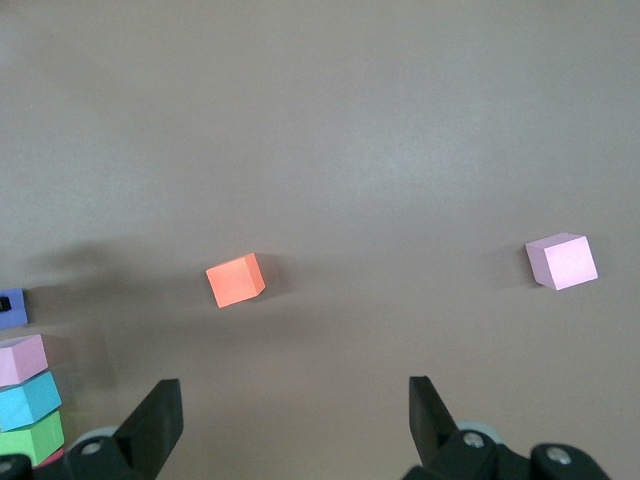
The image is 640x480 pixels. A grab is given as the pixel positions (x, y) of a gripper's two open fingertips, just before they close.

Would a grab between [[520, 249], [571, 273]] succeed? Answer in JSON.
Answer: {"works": false, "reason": "finger_hits_object"}

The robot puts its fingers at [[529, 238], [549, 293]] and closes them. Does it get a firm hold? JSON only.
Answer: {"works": true}

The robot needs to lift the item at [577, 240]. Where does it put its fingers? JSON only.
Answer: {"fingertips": [[540, 288], [550, 233]]}

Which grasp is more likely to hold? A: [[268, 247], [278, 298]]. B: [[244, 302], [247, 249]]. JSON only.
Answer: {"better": "B", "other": "misses"}

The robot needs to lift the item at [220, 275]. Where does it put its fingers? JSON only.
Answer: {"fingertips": [[234, 306], [242, 249]]}

